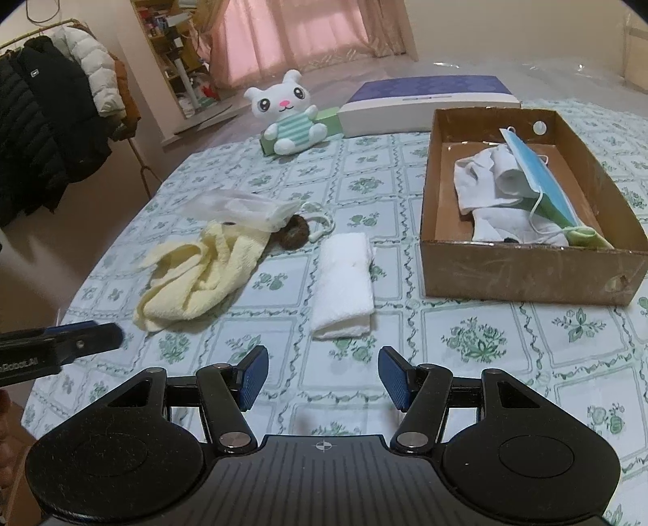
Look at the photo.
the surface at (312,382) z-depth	23.4 cm
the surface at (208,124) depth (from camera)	139.8 cm
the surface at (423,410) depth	6.8 cm
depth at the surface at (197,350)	28.9 cm
